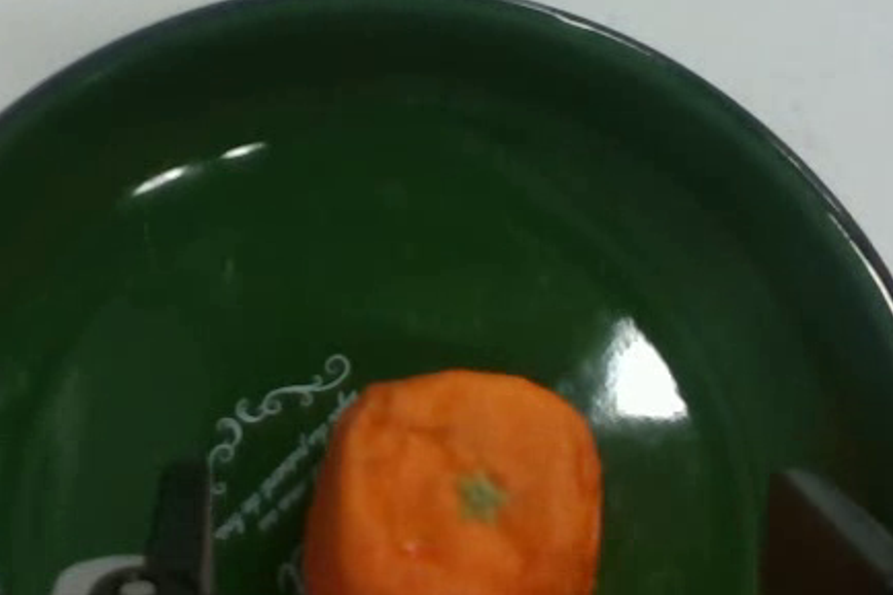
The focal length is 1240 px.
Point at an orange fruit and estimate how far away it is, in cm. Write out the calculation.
Location: (453, 542)
Edges: (307, 520), (600, 551)
Apparent size = √((600 - 307)² + (551 - 520)²) = 295 px
Physical size ≈ 5.3 cm
Distance from the camera = focal length × physical size / apparent size = 1240 × 5.3 / 295 = 22.3 cm
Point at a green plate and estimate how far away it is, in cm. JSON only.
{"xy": [297, 217], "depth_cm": 28.2}
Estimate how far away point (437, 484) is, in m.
0.22
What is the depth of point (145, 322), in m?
0.28
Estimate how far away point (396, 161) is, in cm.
28.3
